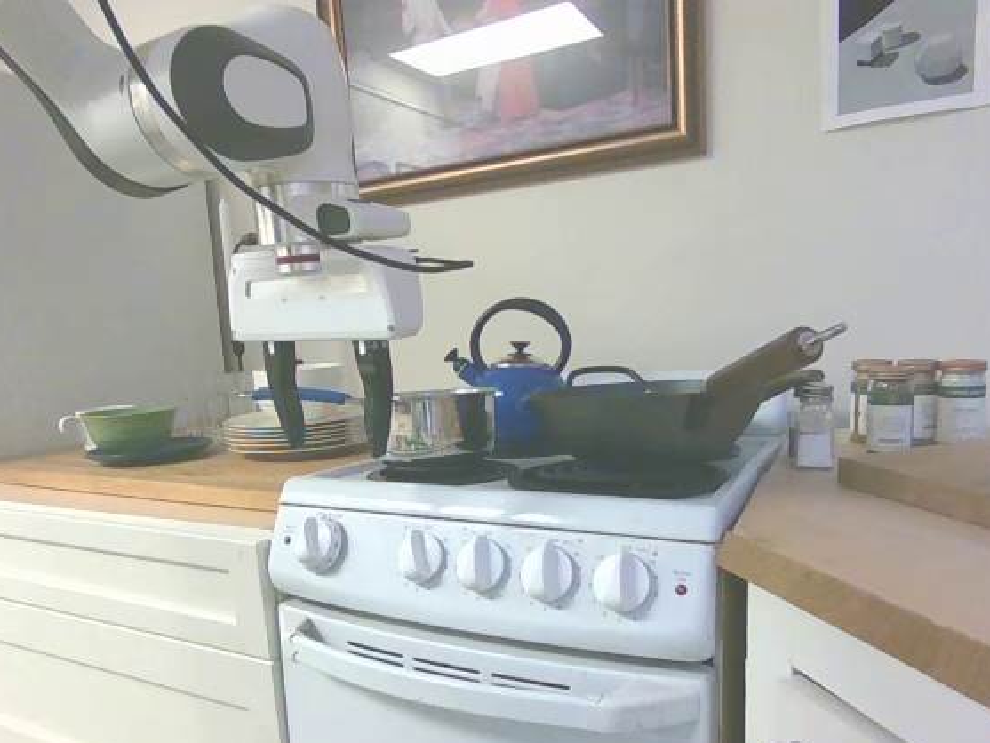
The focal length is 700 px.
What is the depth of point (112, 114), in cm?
48.8
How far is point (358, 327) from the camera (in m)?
0.567
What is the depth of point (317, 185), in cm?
55.2
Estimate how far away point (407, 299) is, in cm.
55.4
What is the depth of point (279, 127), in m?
0.493
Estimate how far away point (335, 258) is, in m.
0.557
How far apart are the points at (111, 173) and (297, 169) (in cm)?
13.7
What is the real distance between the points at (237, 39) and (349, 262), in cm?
16.4
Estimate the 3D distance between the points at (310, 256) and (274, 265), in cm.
5.0
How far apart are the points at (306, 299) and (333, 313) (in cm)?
3.2
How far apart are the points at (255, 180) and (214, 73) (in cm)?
10.9
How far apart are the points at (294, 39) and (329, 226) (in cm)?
13.8
